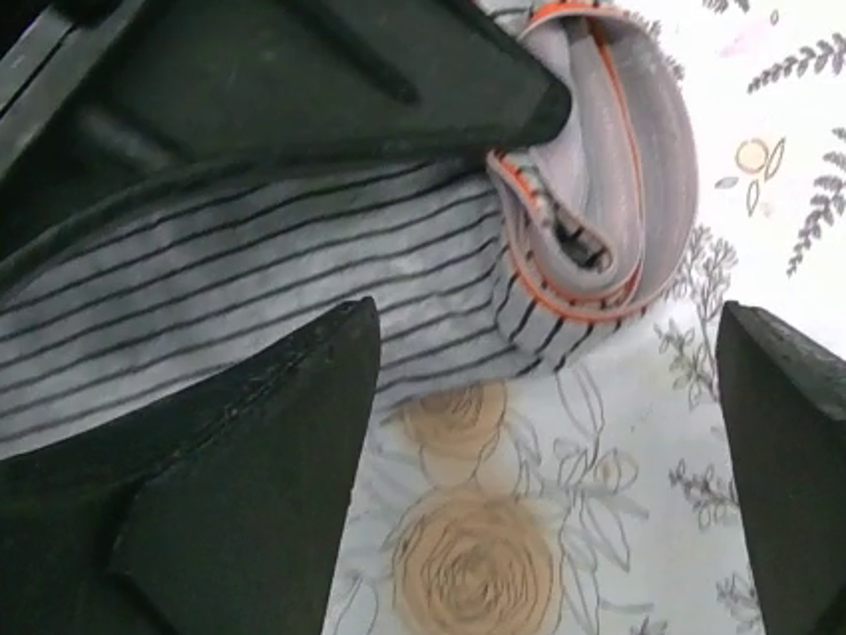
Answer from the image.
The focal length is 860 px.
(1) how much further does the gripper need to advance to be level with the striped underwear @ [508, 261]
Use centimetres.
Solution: That'd be 3.2 centimetres.
